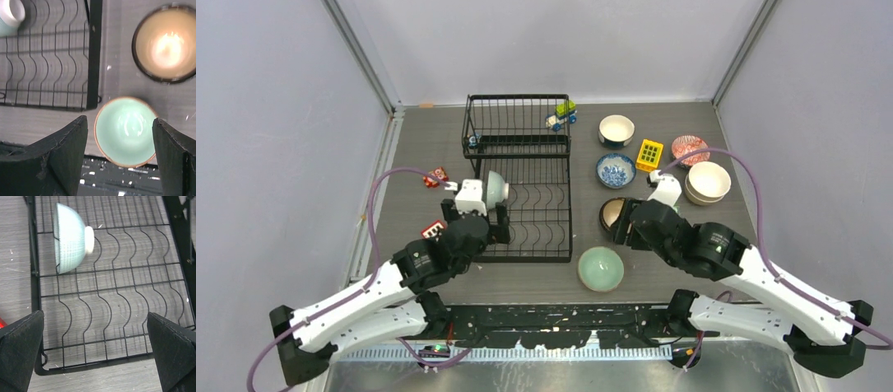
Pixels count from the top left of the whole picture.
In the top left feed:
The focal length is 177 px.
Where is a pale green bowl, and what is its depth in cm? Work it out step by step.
Location: (126, 130)
Opposite edges: (123, 167), (126, 96)
Size in the image = sqrt((126 - 123)^2 + (167 - 96)^2) = 71 px
Actual size ≈ 12.2 cm
Distance = focal length * actual size / size in the image = 177 * 12.2 / 71 = 30.4 cm
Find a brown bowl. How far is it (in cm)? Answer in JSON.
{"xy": [172, 43], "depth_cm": 30.9}
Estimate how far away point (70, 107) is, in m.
0.390
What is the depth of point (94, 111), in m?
0.384
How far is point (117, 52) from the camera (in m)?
0.363
